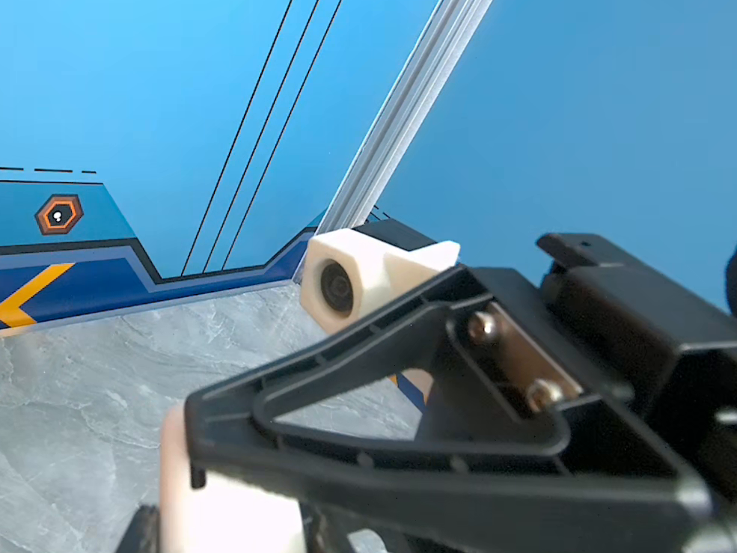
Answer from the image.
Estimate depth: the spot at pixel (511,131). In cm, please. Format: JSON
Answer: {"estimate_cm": 69.6}
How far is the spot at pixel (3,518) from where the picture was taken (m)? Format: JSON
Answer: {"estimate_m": 0.308}
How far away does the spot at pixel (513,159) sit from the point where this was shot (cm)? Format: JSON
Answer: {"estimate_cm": 69.8}
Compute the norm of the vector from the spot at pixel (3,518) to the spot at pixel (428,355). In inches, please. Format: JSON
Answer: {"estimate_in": 13.8}
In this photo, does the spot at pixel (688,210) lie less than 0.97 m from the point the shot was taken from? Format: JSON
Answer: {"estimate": true}
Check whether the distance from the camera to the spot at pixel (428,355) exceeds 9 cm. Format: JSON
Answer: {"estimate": true}
